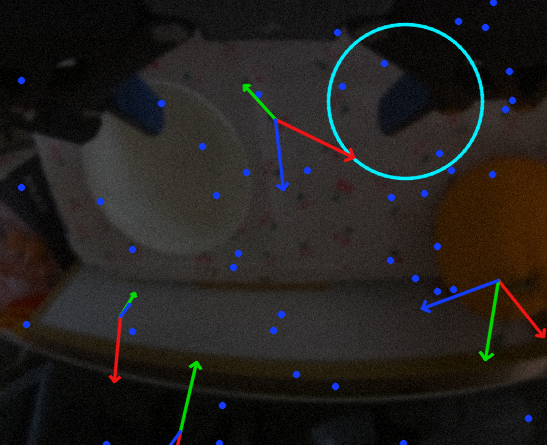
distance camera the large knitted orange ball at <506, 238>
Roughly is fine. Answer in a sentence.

The depth of the large knitted orange ball at <506, 238> is 14 centimetres.

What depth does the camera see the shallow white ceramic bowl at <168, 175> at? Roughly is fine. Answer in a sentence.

From where the picture was taken, the shallow white ceramic bowl at <168, 175> is about 24 centimetres away.

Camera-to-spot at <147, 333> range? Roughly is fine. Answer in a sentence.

The camera is separated from the spot at <147, 333> by 27 centimetres.

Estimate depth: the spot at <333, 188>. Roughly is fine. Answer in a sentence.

The spot at <333, 188> appears at a camera distance of 23 centimetres.

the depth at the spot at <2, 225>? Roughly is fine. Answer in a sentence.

The distance from the camera to the spot at <2, 225> is 40 centimetres.

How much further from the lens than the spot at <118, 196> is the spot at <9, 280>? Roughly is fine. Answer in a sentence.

Seen from the camera, the spot at <9, 280> lies further off than the spot at <118, 196> by about 18 centimetres.

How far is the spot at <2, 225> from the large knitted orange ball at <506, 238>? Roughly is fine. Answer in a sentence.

The distance from the spot at <2, 225> to the large knitted orange ball at <506, 238> is 59 centimetres.

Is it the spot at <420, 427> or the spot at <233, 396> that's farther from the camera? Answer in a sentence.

In terms of distance to the camera, between the spot at <420, 427> and the spot at <233, 396> the larger belongs to the spot at <233, 396>.

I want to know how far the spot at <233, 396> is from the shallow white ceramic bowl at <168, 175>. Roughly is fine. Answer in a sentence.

Measured in 3D, the distance from the spot at <233, 396> to the shallow white ceramic bowl at <168, 175> is 16 centimetres.

